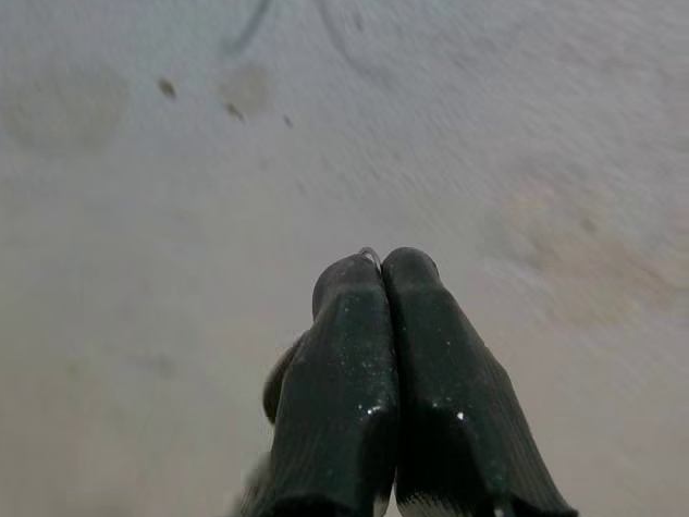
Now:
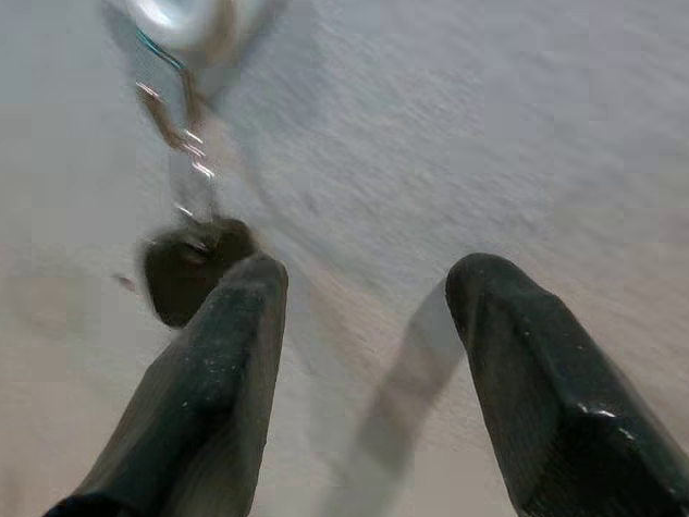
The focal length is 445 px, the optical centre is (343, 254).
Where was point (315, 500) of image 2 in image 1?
hidden
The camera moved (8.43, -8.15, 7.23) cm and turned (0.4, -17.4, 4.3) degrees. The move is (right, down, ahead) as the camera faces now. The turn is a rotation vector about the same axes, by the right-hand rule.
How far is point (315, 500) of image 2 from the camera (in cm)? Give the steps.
In image 1: hidden, so can't triangulate
Depth ≈ 16.4 cm
